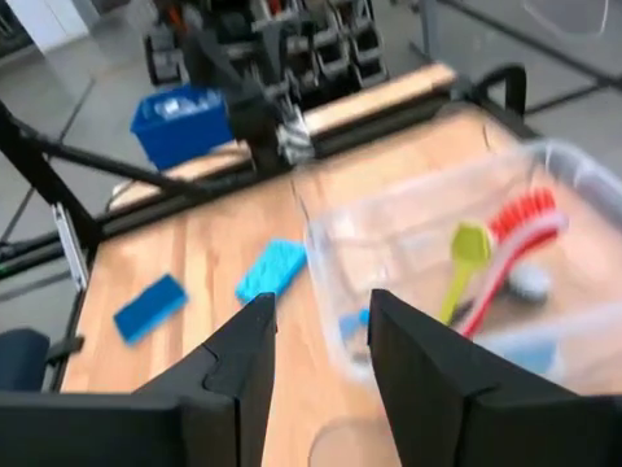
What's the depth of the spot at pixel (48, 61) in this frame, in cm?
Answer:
513.8 centimetres.
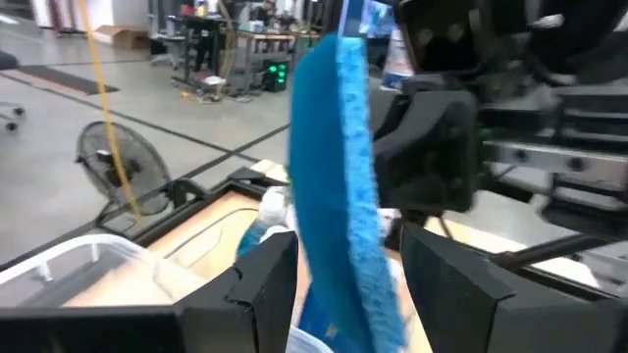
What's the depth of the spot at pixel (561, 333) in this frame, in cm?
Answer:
4.3 centimetres.
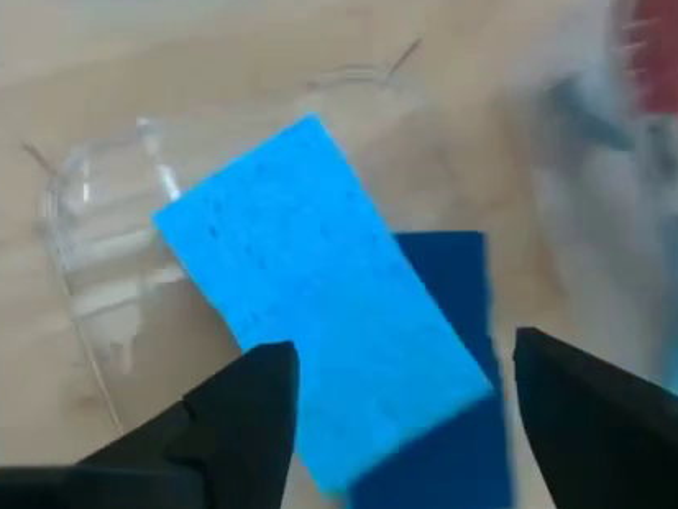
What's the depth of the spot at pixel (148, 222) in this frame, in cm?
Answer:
18.2 centimetres.
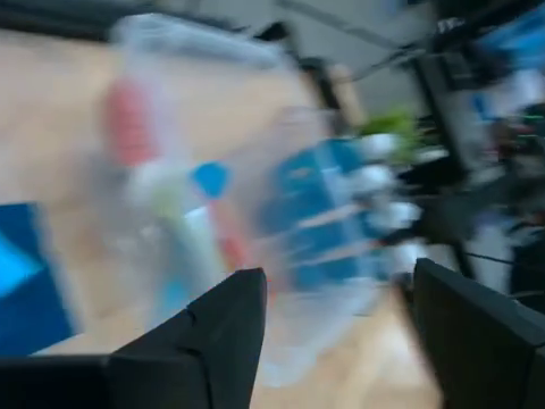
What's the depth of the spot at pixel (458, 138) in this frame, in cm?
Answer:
95.2 centimetres.
